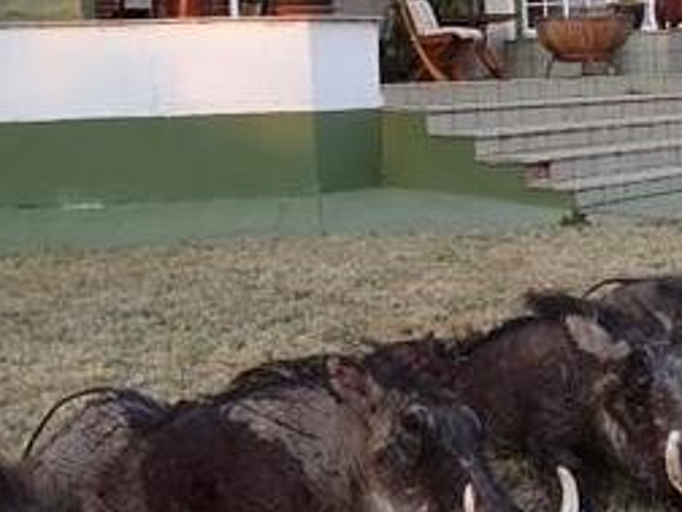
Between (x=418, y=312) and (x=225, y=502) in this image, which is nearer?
(x=225, y=502)

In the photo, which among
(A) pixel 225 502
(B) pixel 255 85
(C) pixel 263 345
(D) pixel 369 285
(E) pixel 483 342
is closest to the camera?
(A) pixel 225 502

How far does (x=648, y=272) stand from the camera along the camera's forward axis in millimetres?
8234

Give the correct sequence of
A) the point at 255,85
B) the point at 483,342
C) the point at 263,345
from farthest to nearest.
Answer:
the point at 255,85, the point at 263,345, the point at 483,342

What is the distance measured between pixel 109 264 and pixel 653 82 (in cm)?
702

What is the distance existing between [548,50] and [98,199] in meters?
5.23

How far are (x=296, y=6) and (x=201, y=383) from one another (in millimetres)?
6615

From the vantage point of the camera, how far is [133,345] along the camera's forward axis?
22.6 feet

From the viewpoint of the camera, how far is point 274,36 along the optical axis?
11947 mm

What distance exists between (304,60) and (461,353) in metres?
7.24

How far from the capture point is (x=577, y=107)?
1359 cm

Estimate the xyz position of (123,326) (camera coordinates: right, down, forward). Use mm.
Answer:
(-932, 305, 7325)

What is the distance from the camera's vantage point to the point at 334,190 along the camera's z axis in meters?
12.2

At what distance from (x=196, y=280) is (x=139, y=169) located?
11.6ft

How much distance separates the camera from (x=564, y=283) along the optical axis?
316 inches

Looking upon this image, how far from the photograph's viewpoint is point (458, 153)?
12161mm

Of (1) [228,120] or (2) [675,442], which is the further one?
(1) [228,120]

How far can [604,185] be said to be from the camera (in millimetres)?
11843

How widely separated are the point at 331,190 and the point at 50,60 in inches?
84.2

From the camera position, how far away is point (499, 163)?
1192 cm

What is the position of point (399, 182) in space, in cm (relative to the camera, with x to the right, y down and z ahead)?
(44, -55, 1256)

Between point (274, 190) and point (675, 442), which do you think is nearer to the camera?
point (675, 442)

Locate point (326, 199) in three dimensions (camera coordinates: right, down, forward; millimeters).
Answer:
(-102, -401, 11939)
